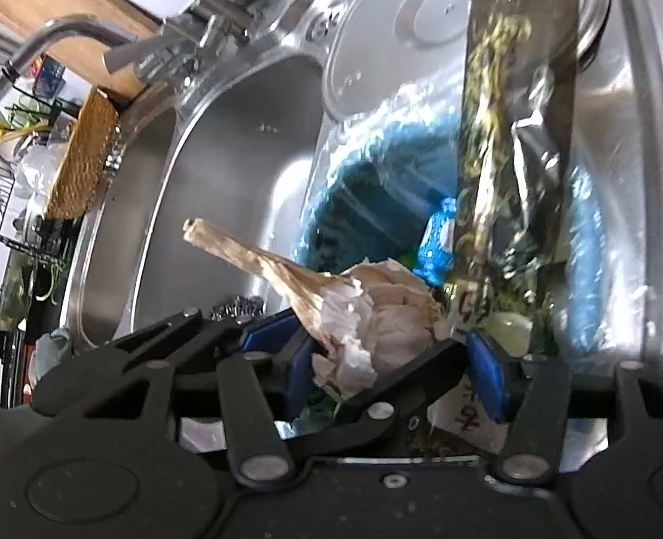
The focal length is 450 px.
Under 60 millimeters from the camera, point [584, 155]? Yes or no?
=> No
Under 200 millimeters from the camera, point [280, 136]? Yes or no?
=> No
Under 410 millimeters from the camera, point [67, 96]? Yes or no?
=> No
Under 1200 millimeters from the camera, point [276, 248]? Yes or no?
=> Yes
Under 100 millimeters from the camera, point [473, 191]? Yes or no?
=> No
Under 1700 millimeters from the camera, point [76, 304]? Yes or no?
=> Yes
